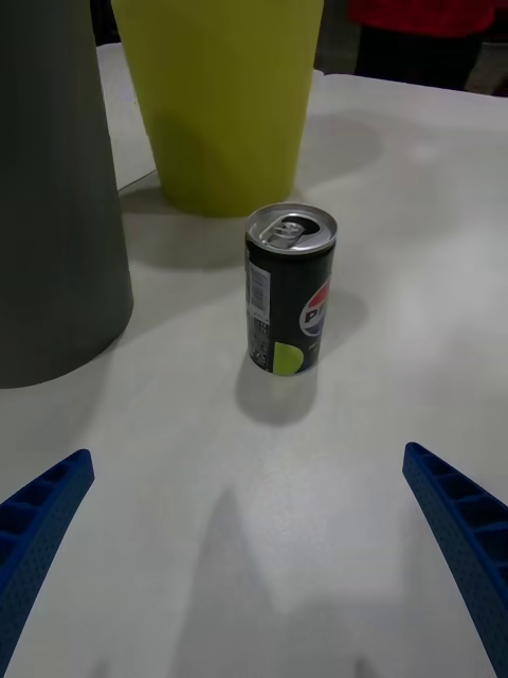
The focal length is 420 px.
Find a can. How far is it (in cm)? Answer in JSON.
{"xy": [289, 289], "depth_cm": 23.3}
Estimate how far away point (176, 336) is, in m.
0.320
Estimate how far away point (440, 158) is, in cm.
54.3
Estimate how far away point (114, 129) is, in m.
0.630
